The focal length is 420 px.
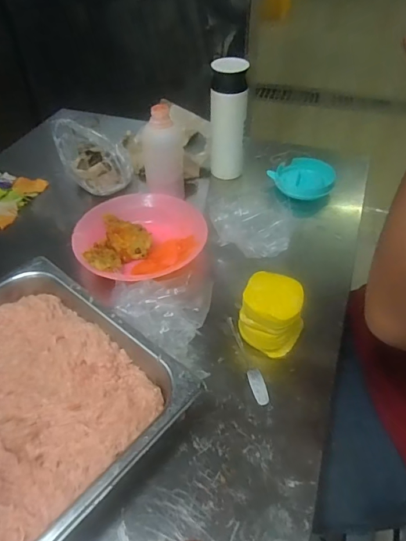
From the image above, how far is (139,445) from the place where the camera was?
416mm

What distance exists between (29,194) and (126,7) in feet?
6.441

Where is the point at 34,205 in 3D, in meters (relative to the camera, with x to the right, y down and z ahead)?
(-0.326, -0.124, 0.813)

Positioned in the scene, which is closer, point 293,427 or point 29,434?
point 29,434

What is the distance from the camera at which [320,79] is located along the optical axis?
1798 millimetres

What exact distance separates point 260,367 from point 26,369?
297 millimetres

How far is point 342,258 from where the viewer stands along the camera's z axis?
0.668m

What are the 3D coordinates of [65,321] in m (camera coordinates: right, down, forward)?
(-0.183, 0.068, 0.556)

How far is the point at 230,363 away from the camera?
1.823 ft

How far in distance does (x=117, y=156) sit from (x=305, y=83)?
133.8 centimetres

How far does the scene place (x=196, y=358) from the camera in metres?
0.564

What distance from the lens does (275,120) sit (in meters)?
2.006

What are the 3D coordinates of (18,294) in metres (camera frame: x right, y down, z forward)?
(-0.262, 0.034, 0.593)

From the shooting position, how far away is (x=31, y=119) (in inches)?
79.71

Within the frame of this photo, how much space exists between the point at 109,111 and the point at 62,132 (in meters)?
1.742

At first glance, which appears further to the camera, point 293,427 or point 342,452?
point 342,452

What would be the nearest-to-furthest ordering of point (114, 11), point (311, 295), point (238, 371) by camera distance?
point (238, 371)
point (311, 295)
point (114, 11)

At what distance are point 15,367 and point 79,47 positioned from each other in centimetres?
211.1

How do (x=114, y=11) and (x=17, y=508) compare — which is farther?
(x=114, y=11)

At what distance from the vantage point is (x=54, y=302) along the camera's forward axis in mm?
585

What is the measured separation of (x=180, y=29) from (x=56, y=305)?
8.223 ft

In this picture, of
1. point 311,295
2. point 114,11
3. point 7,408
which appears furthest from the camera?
point 114,11

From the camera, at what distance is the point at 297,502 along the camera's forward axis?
439mm
